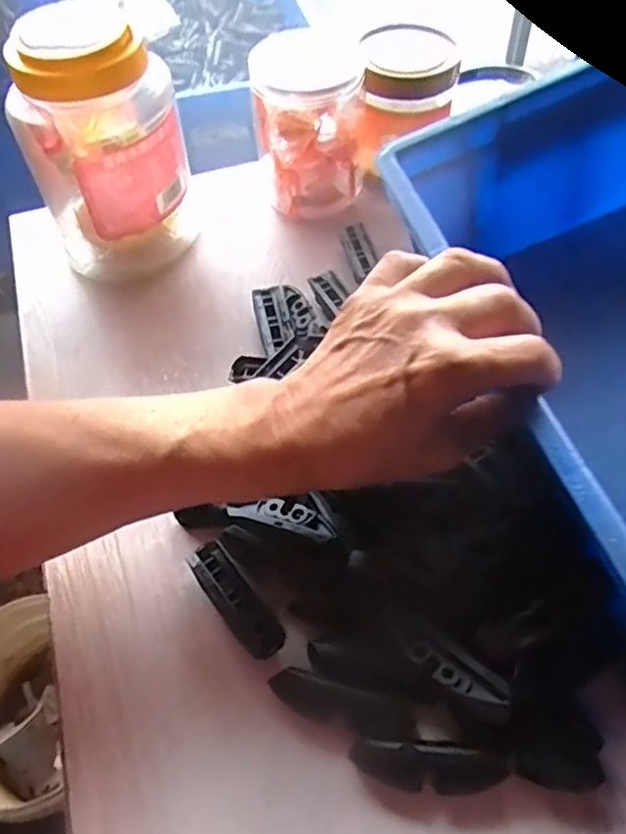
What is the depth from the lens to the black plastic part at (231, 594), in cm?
34.8
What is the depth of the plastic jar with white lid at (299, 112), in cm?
51.4
